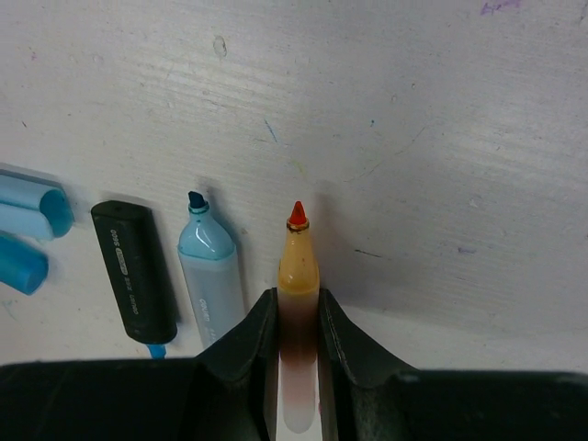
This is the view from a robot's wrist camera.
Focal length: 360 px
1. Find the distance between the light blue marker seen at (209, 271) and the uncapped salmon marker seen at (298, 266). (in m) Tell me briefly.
They're about 0.044 m apart.
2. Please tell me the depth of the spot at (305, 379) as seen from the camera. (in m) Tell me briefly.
That's 0.137 m.
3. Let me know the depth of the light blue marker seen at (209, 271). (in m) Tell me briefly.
About 0.141 m from the camera.
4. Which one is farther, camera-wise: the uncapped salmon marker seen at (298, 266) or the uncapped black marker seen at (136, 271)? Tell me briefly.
Looks like the uncapped black marker.
